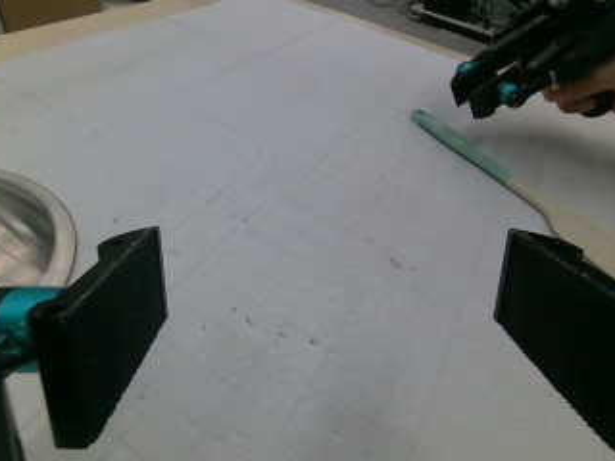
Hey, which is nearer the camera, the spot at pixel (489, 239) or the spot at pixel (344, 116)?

the spot at pixel (489, 239)

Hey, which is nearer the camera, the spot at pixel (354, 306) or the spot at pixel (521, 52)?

the spot at pixel (354, 306)

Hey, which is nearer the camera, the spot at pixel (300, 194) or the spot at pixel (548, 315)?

the spot at pixel (548, 315)

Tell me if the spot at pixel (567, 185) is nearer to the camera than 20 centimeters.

no

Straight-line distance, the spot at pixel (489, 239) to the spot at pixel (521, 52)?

approximately 16.7 centimeters

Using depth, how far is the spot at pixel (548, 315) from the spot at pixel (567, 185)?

approximately 30.7 centimeters

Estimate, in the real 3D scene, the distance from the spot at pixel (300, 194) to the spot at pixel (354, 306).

approximately 8.8 centimeters

